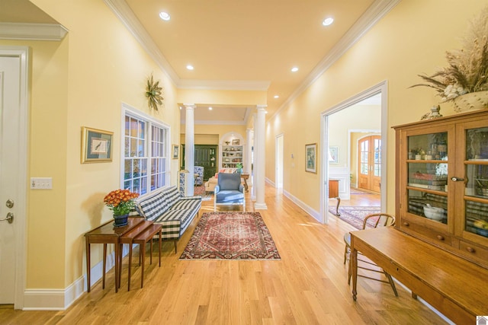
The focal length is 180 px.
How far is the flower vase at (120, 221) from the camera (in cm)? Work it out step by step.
Endpoints: (113, 220), (128, 220)
True span ≈ 16.1 cm
Apparent span = 128 − 113 = 15 px
Distance from the camera = focal length × true span / apparent span = 180 × 16.1 / 15 = 193.2 cm
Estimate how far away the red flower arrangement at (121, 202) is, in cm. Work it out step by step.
Endpoints: (104, 197), (138, 197)
True span ≈ 38.1 cm
Apparent span = 138 − 104 = 34 px
Distance from the camera = focal length × true span / apparent span = 180 × 38.1 / 34 = 201.7 cm
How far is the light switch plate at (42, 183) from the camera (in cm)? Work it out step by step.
Endpoints: (30, 183), (52, 183)
True span ≈ 20.2 cm
Apparent span = 52 − 30 = 22 px
Distance from the camera = focal length × true span / apparent span = 180 × 20.2 / 22 = 165.3 cm
